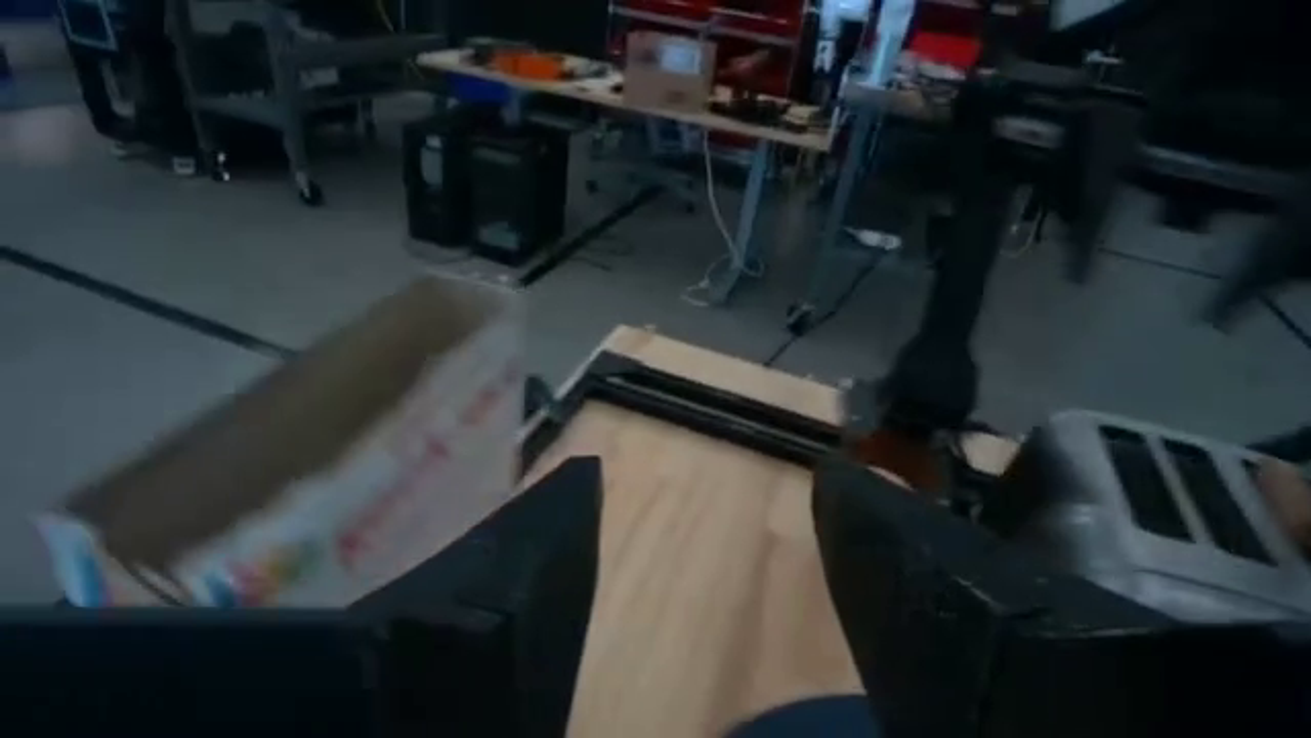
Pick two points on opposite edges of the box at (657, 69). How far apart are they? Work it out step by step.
Real span ≈ 38.4 cm
Endpoints: (625, 67), (714, 75)
Span in the image = sqrt((714 - 625)^2 + (75 - 67)^2) = 89 px
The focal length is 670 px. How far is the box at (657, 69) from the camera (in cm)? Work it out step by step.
Depth = focal length * real span / span in the image = 670 * 38.4 / 89 = 289.1 cm
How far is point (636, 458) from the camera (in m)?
0.738
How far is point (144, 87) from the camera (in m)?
3.375
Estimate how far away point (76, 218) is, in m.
2.950
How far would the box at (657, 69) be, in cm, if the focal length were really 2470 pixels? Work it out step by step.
Depth = focal length * real span / span in the image = 2470 * 38.4 / 89 = 1065.7 cm
